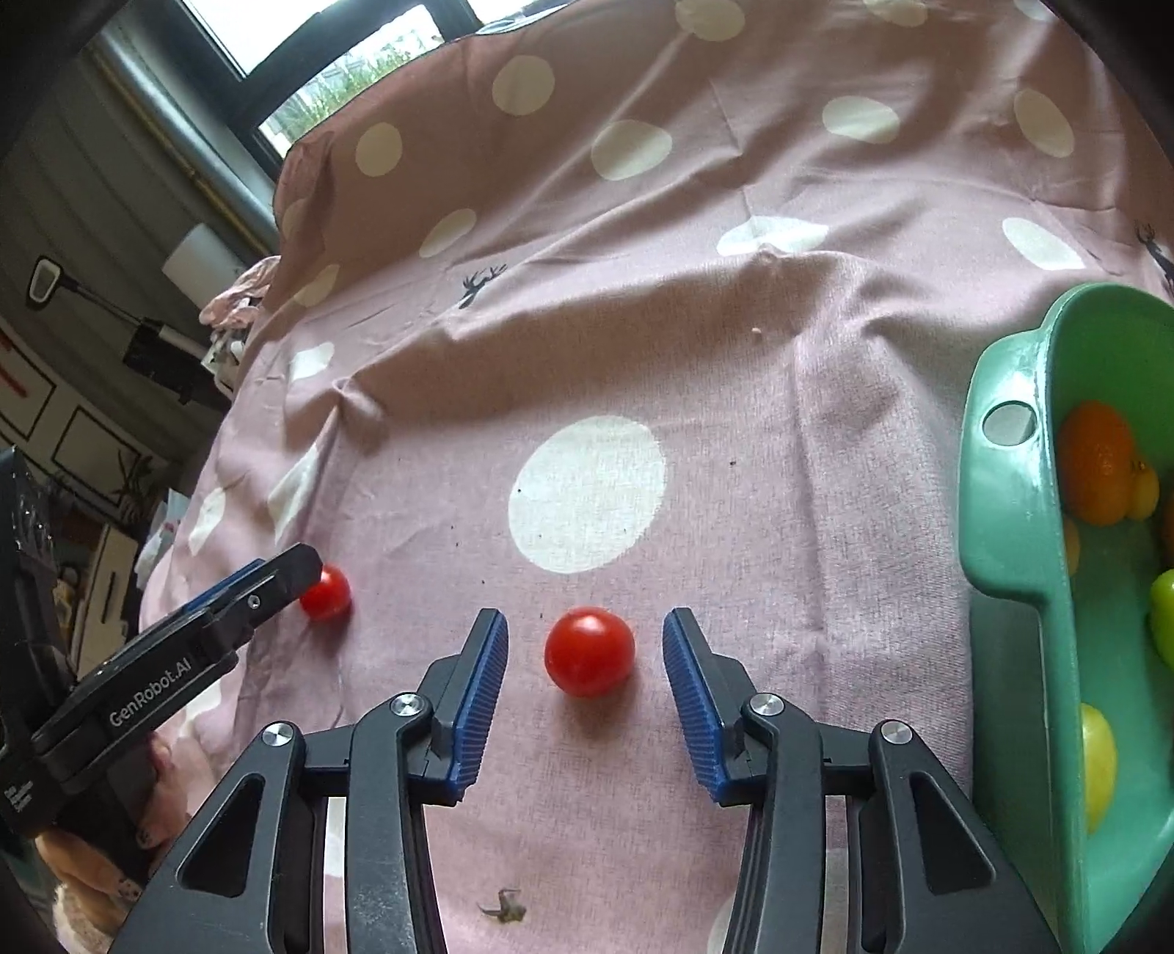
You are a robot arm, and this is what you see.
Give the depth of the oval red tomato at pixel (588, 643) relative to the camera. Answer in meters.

0.127 meters.

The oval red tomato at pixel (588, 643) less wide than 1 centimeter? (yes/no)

No.

